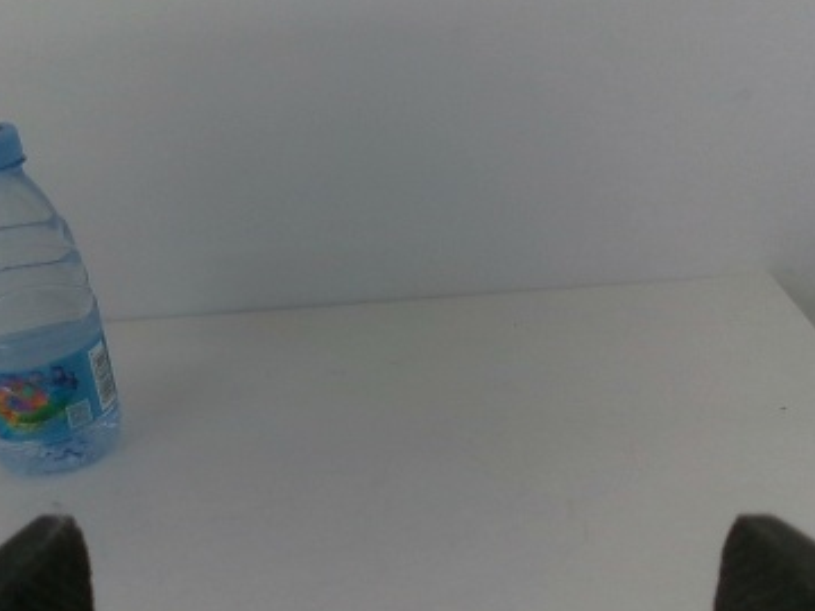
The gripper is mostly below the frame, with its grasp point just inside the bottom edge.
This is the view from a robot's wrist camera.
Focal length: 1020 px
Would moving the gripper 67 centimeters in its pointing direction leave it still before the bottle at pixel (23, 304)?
no

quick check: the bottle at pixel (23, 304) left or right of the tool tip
left

